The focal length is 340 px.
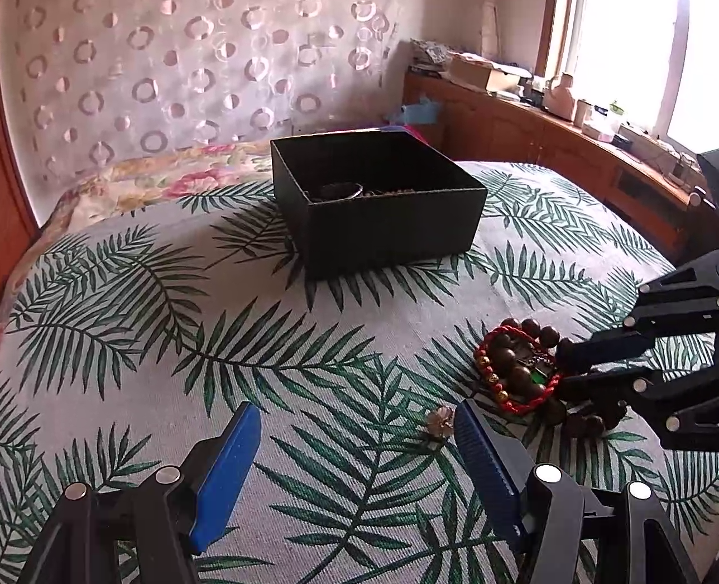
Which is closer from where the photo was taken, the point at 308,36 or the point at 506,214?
the point at 506,214

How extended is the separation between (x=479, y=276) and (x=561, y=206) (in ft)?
0.700

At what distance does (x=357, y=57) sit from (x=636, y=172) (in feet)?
5.355

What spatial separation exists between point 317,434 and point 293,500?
3.3cm

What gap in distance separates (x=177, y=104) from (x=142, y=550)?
2.063m

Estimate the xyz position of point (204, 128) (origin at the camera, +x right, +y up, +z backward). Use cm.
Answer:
(-88.5, 95.5, -167.3)

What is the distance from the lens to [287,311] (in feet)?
0.653

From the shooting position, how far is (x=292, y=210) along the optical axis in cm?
22.8

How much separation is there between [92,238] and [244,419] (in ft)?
0.924

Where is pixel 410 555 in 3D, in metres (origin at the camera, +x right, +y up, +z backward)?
(0.020, -0.103, -0.106)

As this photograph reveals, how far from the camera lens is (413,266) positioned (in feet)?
0.784

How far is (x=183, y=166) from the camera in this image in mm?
1074

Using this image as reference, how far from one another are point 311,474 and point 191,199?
0.915ft

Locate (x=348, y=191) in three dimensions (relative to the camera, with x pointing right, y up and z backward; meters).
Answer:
(-0.009, 0.083, -0.277)

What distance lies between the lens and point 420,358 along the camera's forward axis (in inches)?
7.08

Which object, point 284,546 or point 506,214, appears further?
point 506,214

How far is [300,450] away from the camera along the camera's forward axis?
13.8cm

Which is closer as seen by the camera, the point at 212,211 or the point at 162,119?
the point at 212,211

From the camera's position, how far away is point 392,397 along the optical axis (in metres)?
0.162

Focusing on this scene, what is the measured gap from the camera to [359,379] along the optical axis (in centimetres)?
16.8

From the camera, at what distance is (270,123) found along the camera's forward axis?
1839 millimetres

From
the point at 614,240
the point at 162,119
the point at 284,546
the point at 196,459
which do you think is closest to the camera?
the point at 196,459

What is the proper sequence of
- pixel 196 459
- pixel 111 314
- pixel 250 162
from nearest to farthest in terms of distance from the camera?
pixel 196 459 → pixel 111 314 → pixel 250 162
